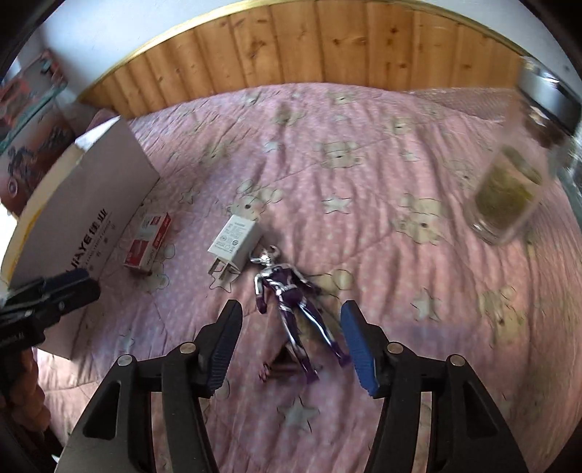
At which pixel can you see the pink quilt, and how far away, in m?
(400, 146), 0.249 m

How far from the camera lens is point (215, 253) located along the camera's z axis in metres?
0.179

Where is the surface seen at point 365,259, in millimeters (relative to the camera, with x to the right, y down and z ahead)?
(62, 10, 178)

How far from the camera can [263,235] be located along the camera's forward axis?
0.205 meters

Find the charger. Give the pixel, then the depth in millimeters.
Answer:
[235,242], 182 millimeters

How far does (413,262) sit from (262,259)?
0.418 ft

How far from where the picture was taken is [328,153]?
255 millimetres

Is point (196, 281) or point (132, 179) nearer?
point (196, 281)

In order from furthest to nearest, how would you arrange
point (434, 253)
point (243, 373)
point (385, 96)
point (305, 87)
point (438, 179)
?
point (305, 87) → point (385, 96) → point (438, 179) → point (434, 253) → point (243, 373)

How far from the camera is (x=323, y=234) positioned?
19.6 centimetres

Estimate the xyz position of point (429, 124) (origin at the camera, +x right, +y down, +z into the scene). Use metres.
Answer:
(0.228, -0.201, 0.276)

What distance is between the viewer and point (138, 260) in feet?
0.634

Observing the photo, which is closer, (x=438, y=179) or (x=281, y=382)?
(x=281, y=382)

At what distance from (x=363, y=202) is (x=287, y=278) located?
0.357ft

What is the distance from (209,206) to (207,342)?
0.187m

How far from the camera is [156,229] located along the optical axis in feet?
0.690

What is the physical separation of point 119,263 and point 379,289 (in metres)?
0.284

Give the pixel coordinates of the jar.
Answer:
(509, 204)

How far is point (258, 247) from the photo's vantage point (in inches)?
7.83

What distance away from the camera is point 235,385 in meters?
0.139
